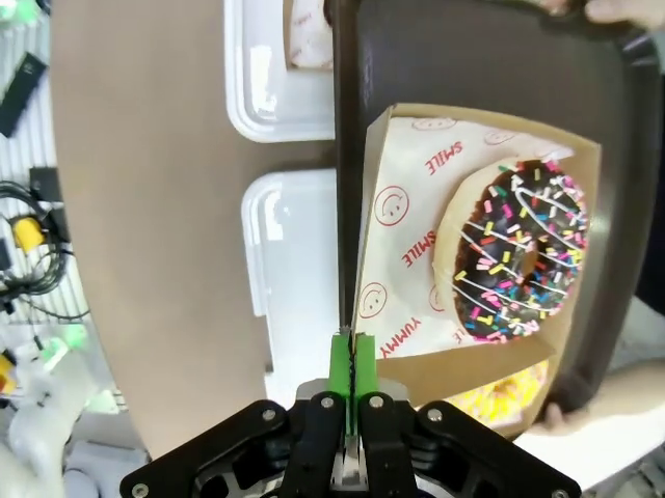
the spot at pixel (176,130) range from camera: 0.401 meters
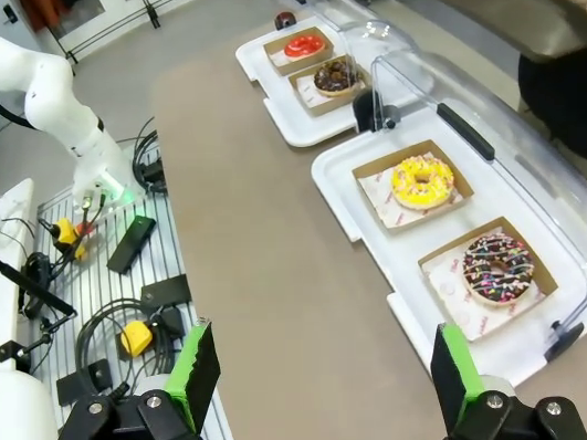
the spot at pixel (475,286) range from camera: 0.451 meters
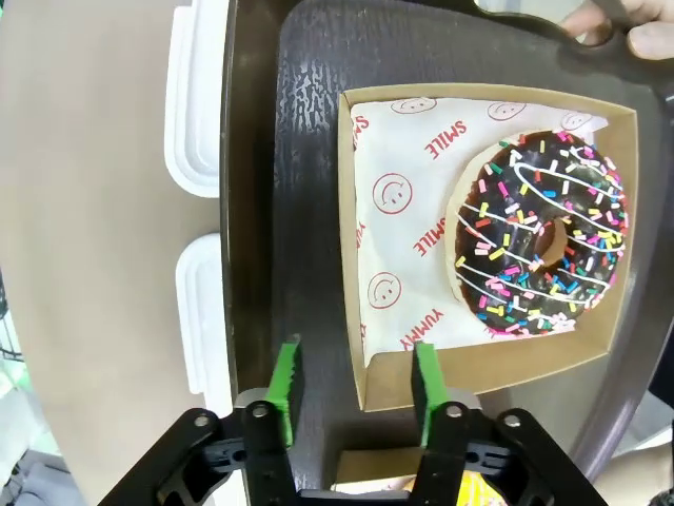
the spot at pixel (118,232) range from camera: 0.348 meters
